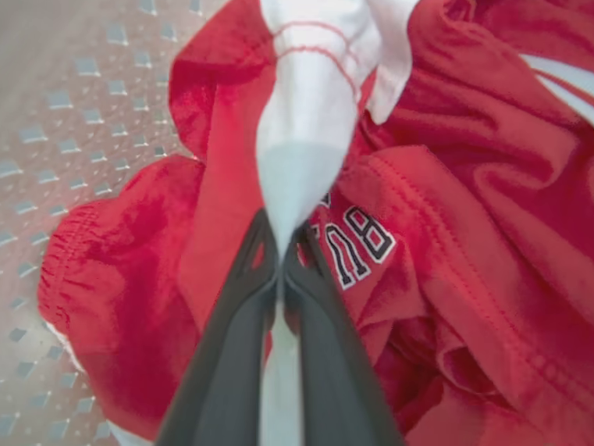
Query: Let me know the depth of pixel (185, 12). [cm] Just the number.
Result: 11.2
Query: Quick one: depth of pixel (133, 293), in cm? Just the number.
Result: 14.0
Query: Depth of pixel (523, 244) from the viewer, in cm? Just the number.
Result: 12.7
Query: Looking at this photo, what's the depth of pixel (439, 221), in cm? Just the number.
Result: 13.1
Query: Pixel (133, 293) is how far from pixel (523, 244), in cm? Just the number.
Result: 13.5
